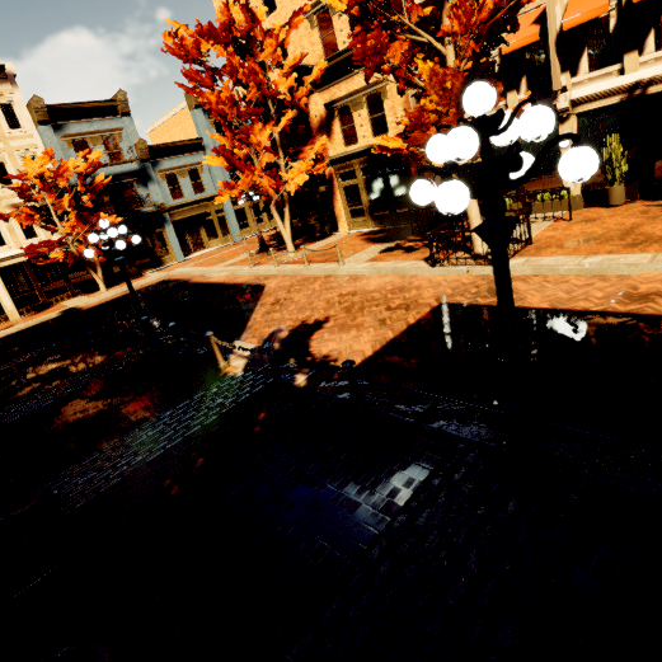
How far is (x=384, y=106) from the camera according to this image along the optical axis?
677 inches

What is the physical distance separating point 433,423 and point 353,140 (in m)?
17.3

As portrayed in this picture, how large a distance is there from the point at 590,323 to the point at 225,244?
2813 centimetres

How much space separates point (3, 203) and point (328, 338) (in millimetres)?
23622

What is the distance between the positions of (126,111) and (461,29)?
24.4 meters

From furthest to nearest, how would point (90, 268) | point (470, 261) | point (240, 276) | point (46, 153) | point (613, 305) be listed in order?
1. point (90, 268)
2. point (46, 153)
3. point (240, 276)
4. point (470, 261)
5. point (613, 305)

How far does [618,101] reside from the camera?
1230 centimetres

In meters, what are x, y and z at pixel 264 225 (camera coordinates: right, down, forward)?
(-5.66, -9.01, 33.81)

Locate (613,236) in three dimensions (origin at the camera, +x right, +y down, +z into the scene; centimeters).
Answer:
(715, -242, 1048)

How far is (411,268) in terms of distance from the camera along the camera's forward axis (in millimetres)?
12225

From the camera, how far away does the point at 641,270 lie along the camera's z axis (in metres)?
8.34

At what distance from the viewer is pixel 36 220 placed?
2053 centimetres

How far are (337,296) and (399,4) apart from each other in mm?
7366

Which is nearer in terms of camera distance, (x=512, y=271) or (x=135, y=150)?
(x=512, y=271)

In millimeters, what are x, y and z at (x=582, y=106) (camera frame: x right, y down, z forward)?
(8079, -7259, 12914)

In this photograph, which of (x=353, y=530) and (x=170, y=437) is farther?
(x=170, y=437)

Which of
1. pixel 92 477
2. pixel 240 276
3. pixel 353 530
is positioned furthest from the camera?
pixel 240 276

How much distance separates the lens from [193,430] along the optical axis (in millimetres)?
6730

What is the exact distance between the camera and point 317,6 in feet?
55.8

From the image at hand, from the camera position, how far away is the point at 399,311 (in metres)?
9.67

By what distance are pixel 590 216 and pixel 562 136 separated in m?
12.0

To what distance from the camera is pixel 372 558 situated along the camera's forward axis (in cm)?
390

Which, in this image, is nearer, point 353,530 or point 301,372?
point 353,530
